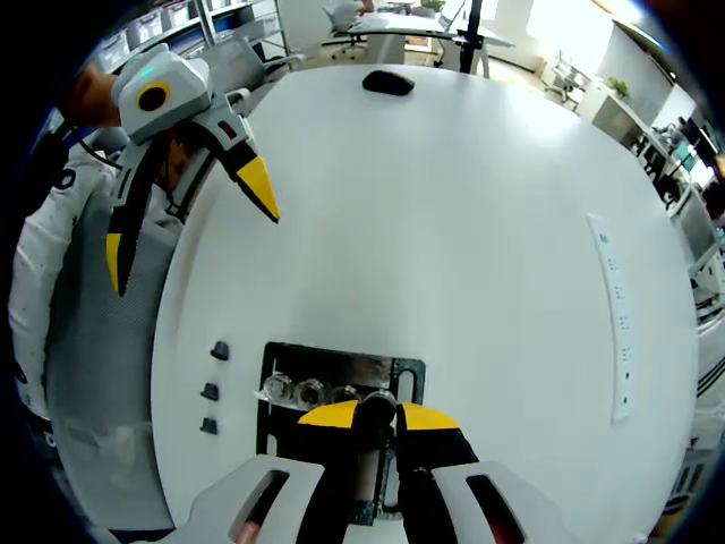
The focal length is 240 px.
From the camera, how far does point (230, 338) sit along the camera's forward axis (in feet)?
0.651

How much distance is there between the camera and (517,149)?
28.1cm

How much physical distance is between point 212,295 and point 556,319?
0.364 meters

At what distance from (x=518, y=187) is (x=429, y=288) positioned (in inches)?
7.72

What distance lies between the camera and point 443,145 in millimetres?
275

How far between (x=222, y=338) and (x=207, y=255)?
0.334ft

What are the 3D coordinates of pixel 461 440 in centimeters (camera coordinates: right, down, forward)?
(3.2, 5.5, 7.1)

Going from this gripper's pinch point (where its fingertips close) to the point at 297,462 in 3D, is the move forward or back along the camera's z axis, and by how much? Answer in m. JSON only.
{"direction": "back", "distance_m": 0.069}

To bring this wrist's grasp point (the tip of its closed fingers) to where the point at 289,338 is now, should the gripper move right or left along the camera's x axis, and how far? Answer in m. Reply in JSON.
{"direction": "left", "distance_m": 0.078}

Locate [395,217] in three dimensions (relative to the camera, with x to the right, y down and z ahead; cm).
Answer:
(2.2, -7.3, 23.6)

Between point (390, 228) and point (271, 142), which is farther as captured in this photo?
point (271, 142)

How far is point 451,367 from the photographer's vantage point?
0.620ft

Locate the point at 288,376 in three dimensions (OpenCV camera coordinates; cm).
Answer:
(-5.6, 5.8, 14.3)

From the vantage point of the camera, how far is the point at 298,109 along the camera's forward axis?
1.044 feet

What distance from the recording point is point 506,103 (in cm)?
33.8

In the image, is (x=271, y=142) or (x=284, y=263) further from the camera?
(x=271, y=142)

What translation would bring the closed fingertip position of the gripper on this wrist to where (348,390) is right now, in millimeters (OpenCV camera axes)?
(-20, 1, 13)

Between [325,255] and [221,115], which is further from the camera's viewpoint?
[325,255]

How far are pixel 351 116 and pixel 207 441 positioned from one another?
1.523 feet

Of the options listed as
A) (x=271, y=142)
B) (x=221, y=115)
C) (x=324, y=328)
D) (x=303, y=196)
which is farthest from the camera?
(x=271, y=142)

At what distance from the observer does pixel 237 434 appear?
0.169m

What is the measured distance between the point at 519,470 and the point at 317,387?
212mm

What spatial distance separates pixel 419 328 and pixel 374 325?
3.9 cm

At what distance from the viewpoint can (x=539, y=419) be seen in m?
0.167

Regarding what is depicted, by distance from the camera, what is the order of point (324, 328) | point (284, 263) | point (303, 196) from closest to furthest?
point (324, 328) < point (284, 263) < point (303, 196)

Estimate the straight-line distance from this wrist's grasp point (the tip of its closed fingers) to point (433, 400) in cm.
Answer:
7.8

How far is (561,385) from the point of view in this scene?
17.6 cm
